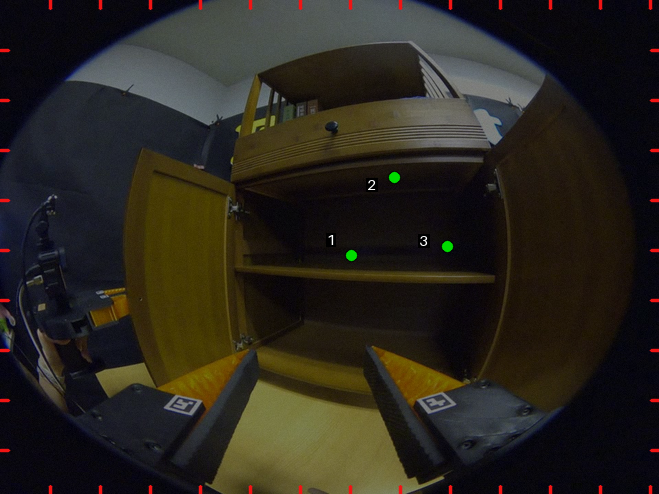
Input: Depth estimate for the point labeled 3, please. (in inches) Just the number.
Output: 21.8
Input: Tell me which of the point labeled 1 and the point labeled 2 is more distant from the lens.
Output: point labeled 1
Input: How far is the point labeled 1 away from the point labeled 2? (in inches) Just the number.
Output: 11.9
